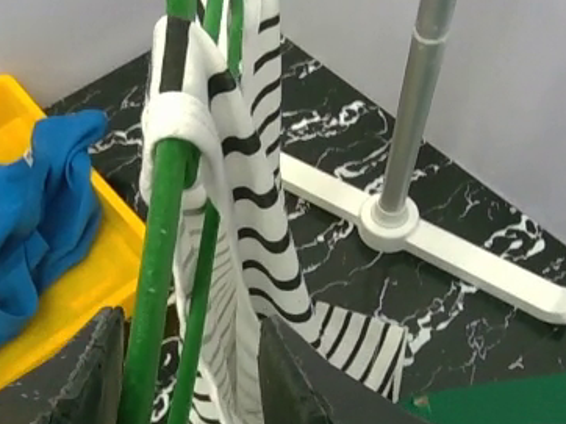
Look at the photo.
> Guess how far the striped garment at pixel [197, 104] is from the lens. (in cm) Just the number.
13.4
